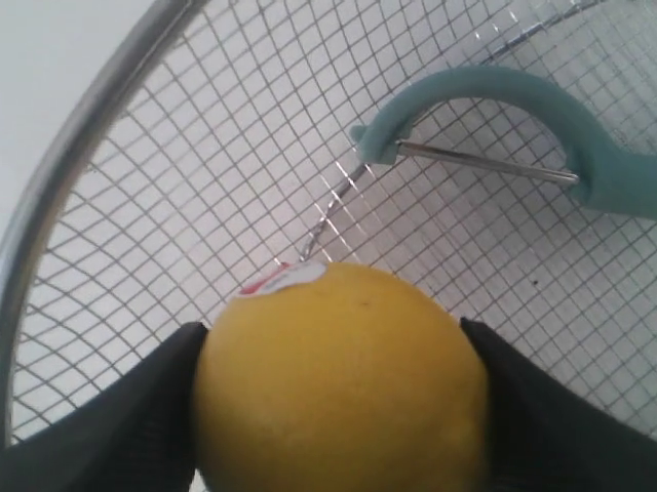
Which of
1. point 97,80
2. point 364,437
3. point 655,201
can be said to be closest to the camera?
point 364,437

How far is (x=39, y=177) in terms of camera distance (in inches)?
3.97

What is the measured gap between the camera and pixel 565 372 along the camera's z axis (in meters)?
0.16

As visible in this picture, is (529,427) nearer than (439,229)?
Yes

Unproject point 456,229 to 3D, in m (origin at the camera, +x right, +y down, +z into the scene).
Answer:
(0.042, 0.002, 0.163)

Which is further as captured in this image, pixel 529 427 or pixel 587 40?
pixel 587 40

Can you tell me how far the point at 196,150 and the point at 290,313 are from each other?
8.8 cm

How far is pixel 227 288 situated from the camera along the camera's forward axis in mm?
158

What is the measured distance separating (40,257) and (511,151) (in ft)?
0.45

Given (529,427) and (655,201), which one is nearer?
(529,427)

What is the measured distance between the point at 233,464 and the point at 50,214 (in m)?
0.06

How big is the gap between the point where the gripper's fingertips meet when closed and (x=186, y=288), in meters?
0.06

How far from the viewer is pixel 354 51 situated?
0.15 metres

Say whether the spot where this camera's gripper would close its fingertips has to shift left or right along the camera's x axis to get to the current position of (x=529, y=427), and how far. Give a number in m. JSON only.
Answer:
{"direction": "right", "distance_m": 0.030}

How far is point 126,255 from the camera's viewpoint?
165 millimetres

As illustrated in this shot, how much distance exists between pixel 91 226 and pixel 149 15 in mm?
86

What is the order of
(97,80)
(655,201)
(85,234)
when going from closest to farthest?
(97,80), (655,201), (85,234)

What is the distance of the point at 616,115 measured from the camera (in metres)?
0.17

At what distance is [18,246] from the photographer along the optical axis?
0.326 ft

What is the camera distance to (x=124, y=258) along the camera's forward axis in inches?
6.50

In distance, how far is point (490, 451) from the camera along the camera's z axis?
0.309 ft

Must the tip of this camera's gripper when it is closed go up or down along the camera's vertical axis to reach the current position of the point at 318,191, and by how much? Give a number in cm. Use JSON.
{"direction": "up", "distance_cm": 4.2}

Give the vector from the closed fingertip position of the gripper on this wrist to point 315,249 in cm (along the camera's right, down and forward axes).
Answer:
(-0.5, -2.3, 4.1)

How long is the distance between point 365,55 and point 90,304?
116 mm

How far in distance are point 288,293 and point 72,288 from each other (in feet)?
0.34

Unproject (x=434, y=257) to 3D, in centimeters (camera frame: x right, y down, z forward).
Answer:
(3.5, 1.1, 16.3)

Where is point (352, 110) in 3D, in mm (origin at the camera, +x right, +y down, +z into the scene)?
(8, -35, 157)
